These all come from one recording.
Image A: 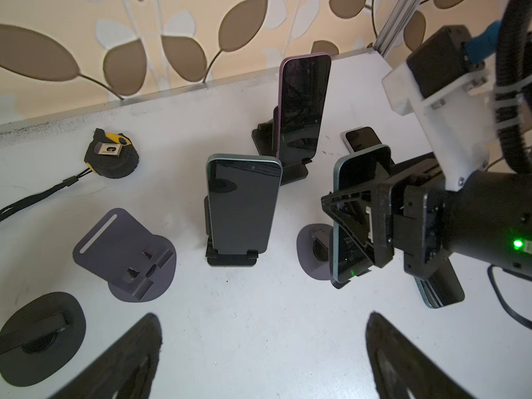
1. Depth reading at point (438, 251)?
approximately 15.8 cm
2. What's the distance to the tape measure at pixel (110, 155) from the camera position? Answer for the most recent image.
approximately 32.2 cm
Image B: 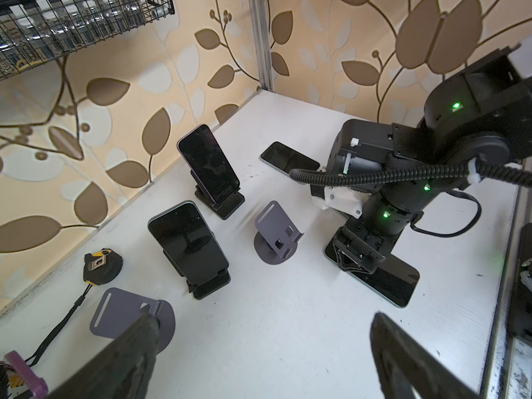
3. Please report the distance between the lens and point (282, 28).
approximately 67.4 cm
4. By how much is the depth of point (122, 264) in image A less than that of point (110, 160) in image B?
28.6 cm
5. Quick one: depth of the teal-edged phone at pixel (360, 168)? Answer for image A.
approximately 22.2 cm
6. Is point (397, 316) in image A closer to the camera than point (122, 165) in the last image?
yes
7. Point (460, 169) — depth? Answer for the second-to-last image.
approximately 14.2 cm
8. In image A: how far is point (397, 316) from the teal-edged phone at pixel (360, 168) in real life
approximately 23.9 cm
